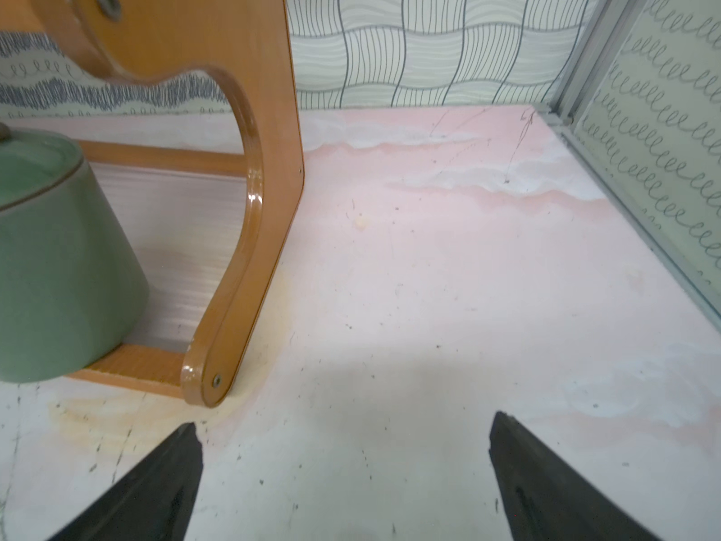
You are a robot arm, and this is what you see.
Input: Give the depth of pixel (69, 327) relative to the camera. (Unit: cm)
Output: 12.9 centimeters
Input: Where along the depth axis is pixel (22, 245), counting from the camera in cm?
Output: 10.3 centimeters
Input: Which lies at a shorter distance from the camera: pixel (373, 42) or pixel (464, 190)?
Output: pixel (464, 190)
